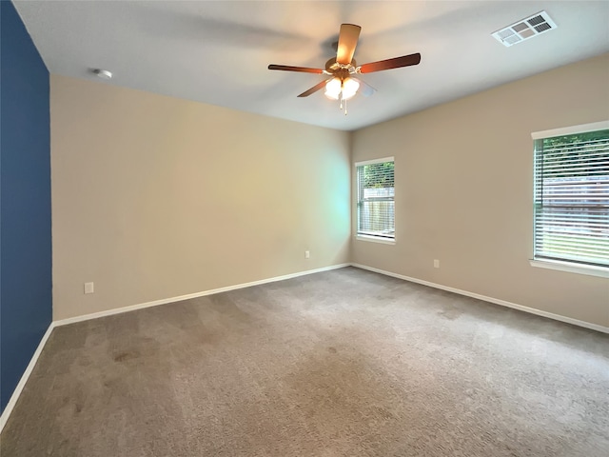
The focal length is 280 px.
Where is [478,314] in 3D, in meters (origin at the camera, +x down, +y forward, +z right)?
(1.00, 3.19, 2.01)

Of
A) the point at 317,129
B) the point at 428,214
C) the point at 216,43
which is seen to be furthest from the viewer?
the point at 317,129

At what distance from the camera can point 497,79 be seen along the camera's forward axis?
10.3 feet

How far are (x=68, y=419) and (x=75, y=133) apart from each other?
2.80m

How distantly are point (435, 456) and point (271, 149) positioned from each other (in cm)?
412

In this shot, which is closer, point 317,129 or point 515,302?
point 515,302

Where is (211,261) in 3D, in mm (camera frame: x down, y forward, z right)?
(477, 4008, -1349)

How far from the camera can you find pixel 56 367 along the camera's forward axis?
2.21m

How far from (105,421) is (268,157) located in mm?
3683

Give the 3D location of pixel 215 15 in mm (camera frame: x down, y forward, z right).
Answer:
(-1588, 2059, -664)

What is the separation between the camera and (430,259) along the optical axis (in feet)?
13.9

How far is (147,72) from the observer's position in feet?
9.55

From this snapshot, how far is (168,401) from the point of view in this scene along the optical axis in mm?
1832

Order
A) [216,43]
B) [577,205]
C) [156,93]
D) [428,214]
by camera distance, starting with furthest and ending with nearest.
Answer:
[428,214] → [156,93] → [577,205] → [216,43]

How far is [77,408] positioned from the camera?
176 centimetres

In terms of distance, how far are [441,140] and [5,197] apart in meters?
4.63

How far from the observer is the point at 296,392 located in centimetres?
190

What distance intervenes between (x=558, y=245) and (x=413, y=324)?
6.02 feet

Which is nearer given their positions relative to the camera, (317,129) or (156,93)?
(156,93)

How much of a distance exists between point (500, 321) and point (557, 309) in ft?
2.10

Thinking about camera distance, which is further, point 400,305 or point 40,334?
point 400,305

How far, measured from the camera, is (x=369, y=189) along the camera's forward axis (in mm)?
5324

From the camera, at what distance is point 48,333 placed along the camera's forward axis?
2.75 metres
